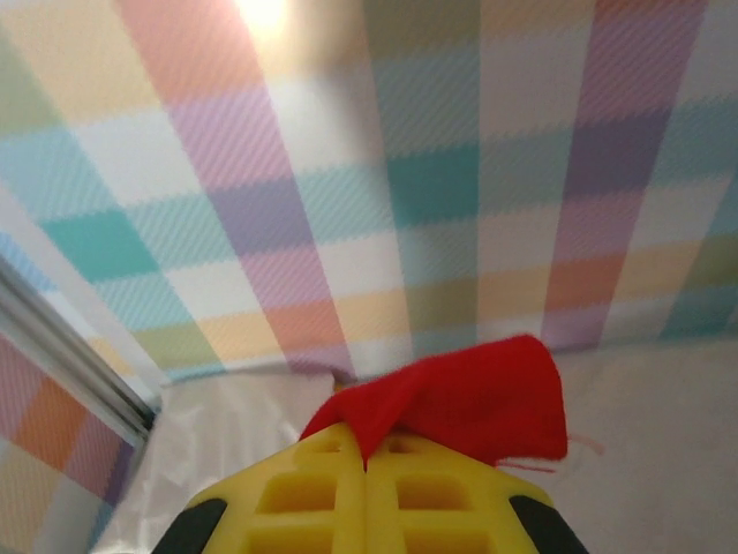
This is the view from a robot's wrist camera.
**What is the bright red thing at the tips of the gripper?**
It is a piece of red cloth.

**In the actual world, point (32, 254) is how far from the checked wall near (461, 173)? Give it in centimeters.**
45.0

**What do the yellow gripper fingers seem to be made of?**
Molded plastic or rubber

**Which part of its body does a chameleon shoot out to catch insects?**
Its tongue

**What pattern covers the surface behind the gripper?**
It has a multicolored check pattern with bands of teal, purple, orange and white.

